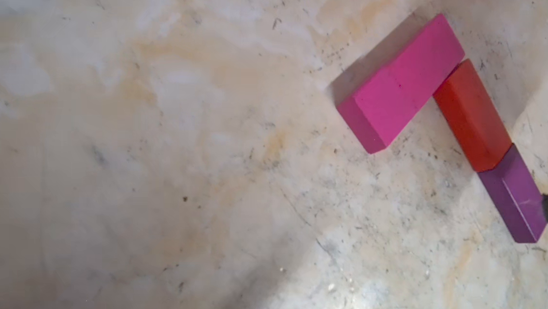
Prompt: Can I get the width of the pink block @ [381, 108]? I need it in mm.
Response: 28 millimetres.

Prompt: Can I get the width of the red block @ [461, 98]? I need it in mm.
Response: 30 millimetres.

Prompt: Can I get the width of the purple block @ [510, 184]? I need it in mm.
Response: 30 millimetres.

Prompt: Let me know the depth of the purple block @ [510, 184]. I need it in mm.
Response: 208 millimetres.

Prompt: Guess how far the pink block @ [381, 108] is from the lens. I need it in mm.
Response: 161 millimetres.

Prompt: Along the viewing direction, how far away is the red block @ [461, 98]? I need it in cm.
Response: 19.3 centimetres.

